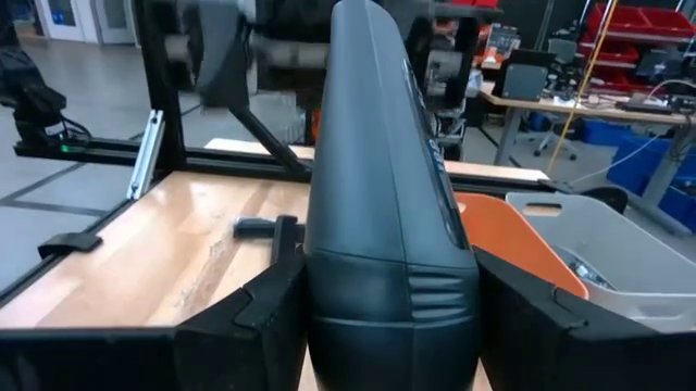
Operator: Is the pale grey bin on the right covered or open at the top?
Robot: The pale grey bin is open at the top.
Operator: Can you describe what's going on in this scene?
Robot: A gripper with black fingers is holding up a dark, smooth plastic object over a light wooden tabletop. An orange bin and a pale grey bin sit on the right side. Behind them is a workshop-like room with desks, chairs and red storage bins.
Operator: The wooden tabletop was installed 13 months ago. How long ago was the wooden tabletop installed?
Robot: The wooden tabletop was installed 13 months ago.
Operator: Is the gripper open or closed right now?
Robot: It is partly open, with its fingers closed around a dark object.
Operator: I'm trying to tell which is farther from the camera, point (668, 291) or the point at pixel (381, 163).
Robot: Point (668, 291).
